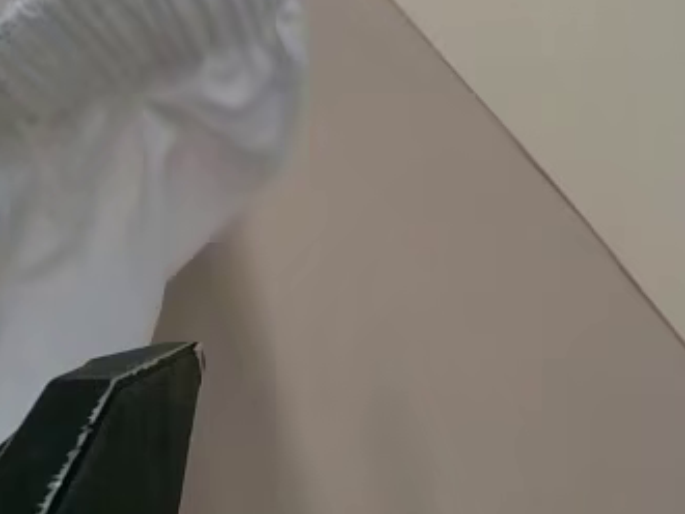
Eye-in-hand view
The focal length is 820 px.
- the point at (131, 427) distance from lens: 7.5cm
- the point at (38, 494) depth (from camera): 6.3cm
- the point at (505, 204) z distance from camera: 37.4cm
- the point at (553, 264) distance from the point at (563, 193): 4.4cm
